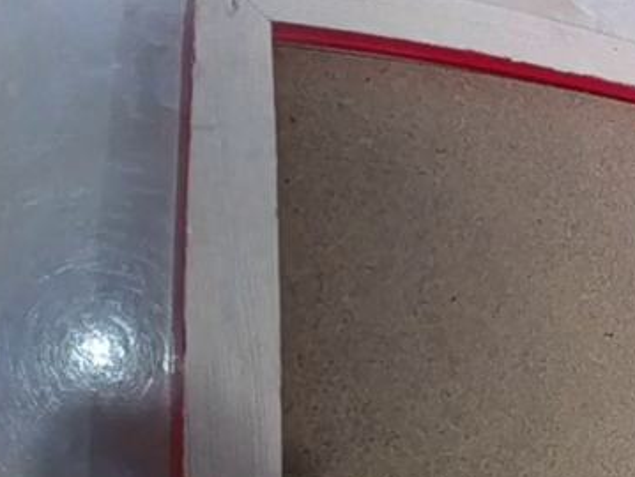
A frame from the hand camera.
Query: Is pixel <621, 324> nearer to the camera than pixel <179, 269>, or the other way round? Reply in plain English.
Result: Looks like pixel <179, 269>.
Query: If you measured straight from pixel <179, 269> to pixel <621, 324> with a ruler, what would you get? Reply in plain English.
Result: Approximately 9.9cm.
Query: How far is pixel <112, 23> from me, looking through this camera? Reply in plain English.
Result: About 12.7cm from the camera.
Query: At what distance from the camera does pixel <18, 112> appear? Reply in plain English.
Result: I'd say 11.5cm.
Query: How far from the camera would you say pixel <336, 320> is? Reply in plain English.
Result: I'd estimate 11.5cm.
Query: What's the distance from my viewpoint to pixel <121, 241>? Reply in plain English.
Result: About 11.4cm from the camera.
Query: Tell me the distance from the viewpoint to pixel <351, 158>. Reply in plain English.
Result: Close to 12.5cm.
